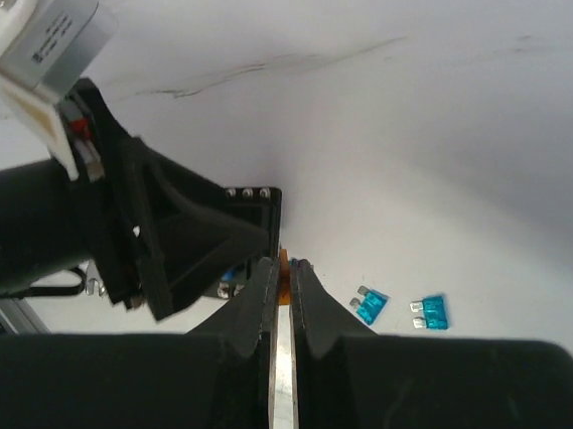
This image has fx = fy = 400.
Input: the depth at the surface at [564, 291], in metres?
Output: Looks like 0.20 m.
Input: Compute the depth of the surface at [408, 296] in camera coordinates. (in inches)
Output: I'd estimate 9 in.
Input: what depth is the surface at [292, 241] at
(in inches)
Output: 11 in or so.
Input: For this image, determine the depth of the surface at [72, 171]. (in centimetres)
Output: The surface at [72, 171] sits about 17 cm away.
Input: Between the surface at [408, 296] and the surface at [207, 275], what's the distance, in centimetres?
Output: Roughly 12 cm in a straight line.
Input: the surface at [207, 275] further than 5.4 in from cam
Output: yes
